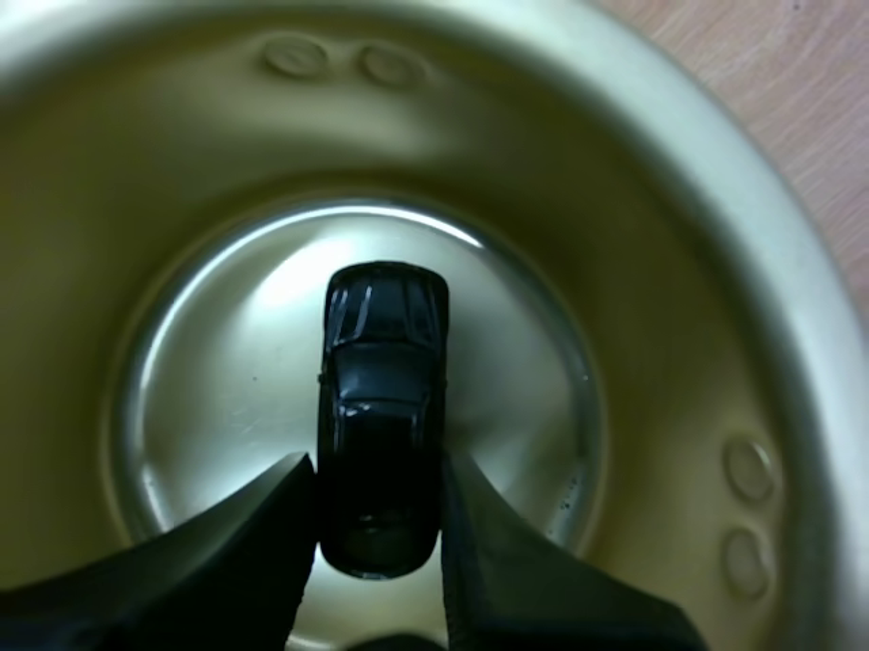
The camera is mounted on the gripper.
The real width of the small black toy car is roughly 25 mm.
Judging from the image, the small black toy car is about 66 mm long.
